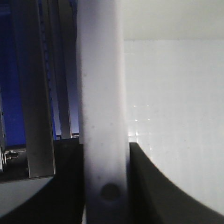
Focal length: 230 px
Give me the depth of the metal shelf rail at (x=33, y=93). Roughly is fine. Reply in plain English. Maybe 31 centimeters.
Which sits in front relative to the camera, point (x=115, y=177) or point (x=221, y=147)? Reply in plain English. Looks like point (x=115, y=177).
Which sits in front relative to the camera, point (x=134, y=144) or point (x=124, y=119)? Reply in plain English. Point (x=124, y=119) is closer.
Report the depth value at point (x=133, y=41). Roughly is fine. Reply in plain English. Around 30 centimeters.
What distance is point (x=220, y=92) from the camera at? Roughly is fine. Reply in plain English. 31 centimeters.
Quick one: depth of point (x=112, y=198)? Roughly is fine. Reply in plain English. Looks like 9 centimeters.
Based on this photo, what's the distance between the metal shelf rail at (x=33, y=93) and point (x=221, y=147)? Roughly is fine. Reply in plain English. approx 26 centimeters
